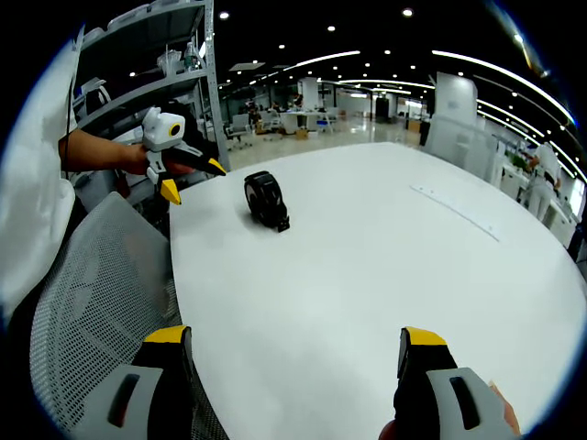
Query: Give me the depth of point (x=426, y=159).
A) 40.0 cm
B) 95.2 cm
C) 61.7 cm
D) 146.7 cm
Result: C
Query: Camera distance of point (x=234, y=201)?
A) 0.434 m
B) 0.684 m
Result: A
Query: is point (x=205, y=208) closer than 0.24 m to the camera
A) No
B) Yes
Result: A
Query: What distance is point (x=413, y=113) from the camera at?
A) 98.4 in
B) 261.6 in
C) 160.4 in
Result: C
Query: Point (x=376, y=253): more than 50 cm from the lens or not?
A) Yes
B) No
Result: B
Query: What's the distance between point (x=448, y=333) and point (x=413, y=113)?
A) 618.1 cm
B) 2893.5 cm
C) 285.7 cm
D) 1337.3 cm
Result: A
